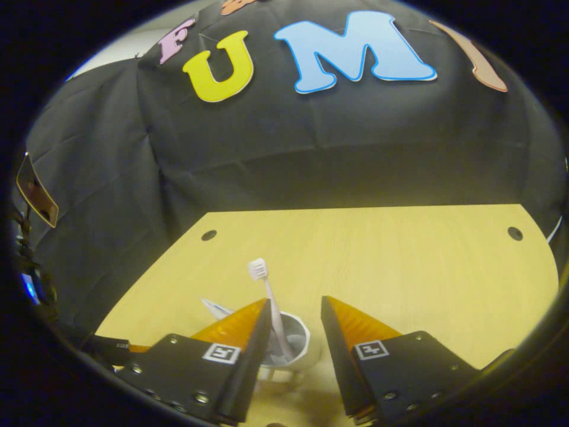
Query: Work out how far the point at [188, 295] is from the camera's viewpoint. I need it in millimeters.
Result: 339mm from the camera.
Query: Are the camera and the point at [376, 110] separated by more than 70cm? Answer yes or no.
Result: no
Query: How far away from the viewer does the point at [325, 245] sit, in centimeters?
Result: Maybe 39.6cm.
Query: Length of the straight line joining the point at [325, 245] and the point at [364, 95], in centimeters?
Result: Just about 41.1cm.
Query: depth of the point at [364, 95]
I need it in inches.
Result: Approximately 13.4in.
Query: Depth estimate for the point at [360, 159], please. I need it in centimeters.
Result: It's 44.6cm away.
